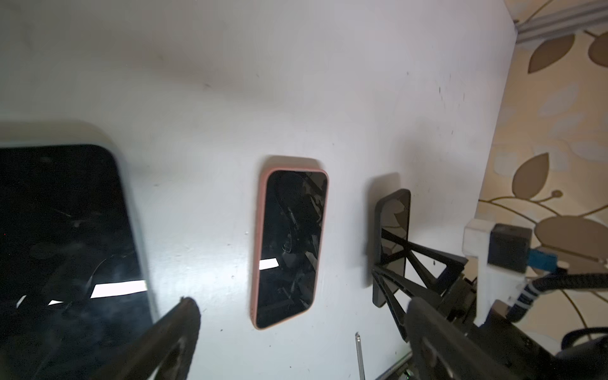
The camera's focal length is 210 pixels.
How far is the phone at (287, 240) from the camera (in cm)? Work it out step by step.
Actual span ≈ 14.8 cm
Edge pixels: (280, 321), (295, 168)
Apparent span = √((295 - 280)² + (321 - 168)²) = 154 px
Distance = focal length × actual span / apparent span = 210 × 14.8 / 154 = 20.2 cm
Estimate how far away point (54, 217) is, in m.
0.112
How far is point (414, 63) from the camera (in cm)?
28.8
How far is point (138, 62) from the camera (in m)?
0.128
